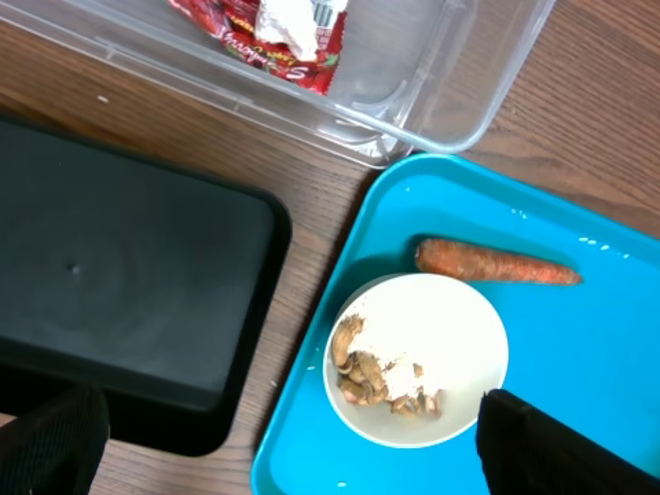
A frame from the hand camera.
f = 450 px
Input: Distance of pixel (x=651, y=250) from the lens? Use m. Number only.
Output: 0.345
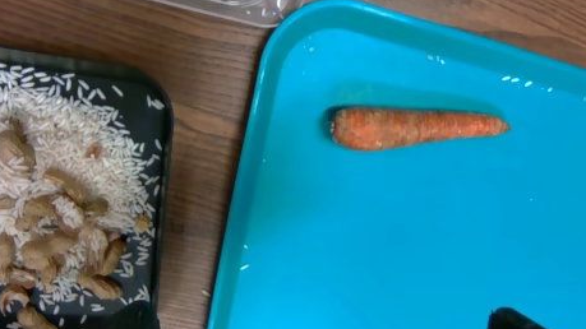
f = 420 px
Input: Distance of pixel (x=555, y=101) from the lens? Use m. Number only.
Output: 0.288
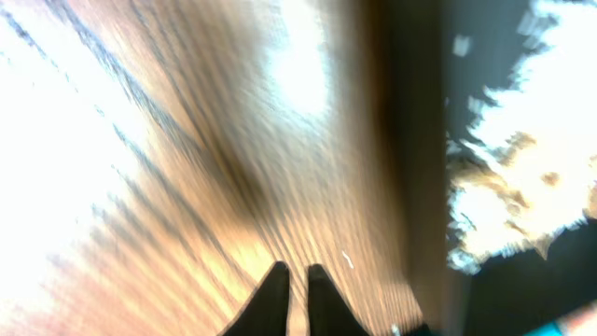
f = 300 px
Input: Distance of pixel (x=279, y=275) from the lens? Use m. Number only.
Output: 0.081
